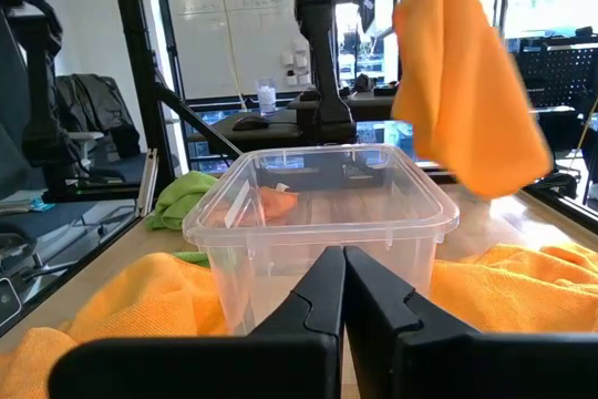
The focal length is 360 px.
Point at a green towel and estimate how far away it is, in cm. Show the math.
Pixel: (181, 195)
Edges: (157, 228), (199, 173)
Size in the image = √((199 − 157)² + (228 − 173)²) = 69 px
Actual size ≈ 11.8 cm
Depth = focal length × actual size / size in the image = 360 × 11.8 / 69 = 61.6 cm
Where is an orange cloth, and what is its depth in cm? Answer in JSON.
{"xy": [158, 299], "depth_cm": 29.1}
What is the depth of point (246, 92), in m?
3.392
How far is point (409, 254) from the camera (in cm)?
22.7
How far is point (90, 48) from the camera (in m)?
2.872
